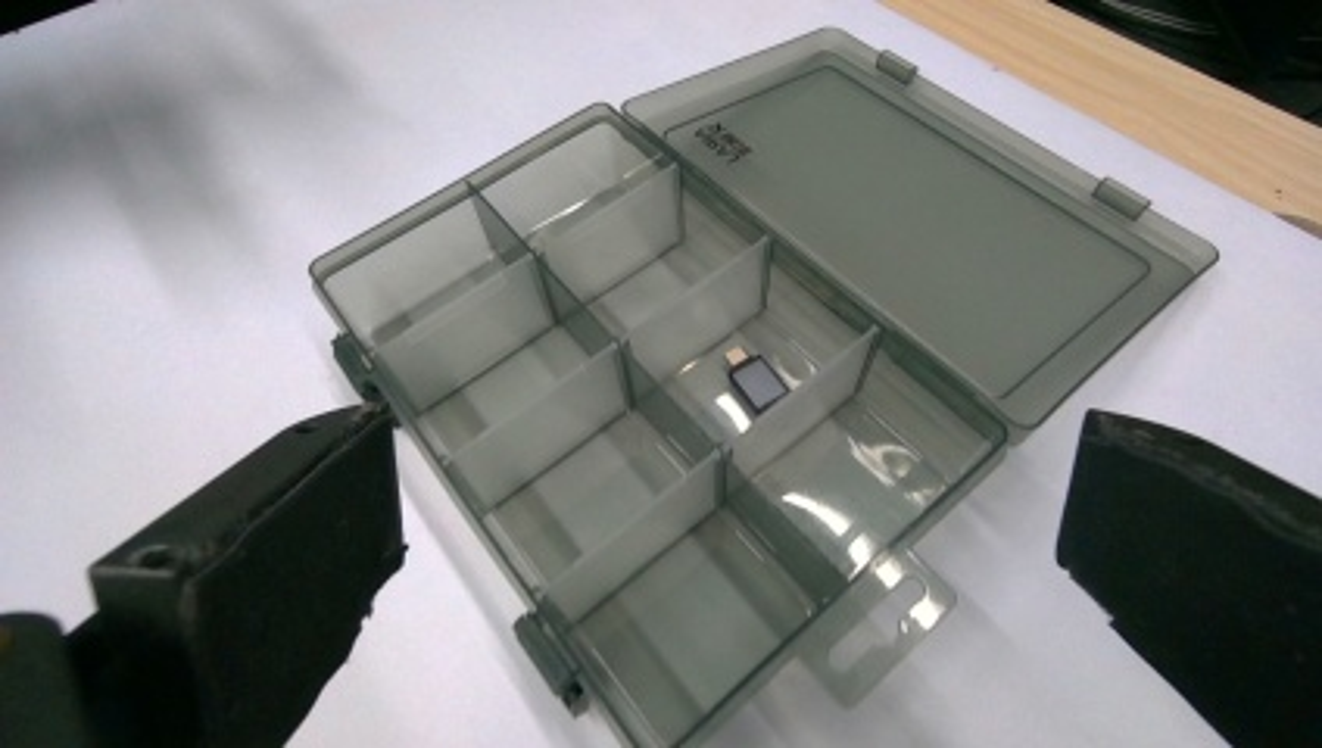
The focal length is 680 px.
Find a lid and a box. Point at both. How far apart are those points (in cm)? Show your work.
Lid: pixel (1008, 257), depth ≈ 26.3 cm
Box: pixel (943, 257), depth ≈ 26.6 cm
Difference across the image ≈ 2.5 cm
Depth difference = 26.6 - 26.3 = 0.3 cm
Distance = √(difference across the image² + depth difference²) = √(2.5² + 0.3²) = 2.5 cm
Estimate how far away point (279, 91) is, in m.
0.361
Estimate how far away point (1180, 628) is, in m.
0.072
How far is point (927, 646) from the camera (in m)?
0.198
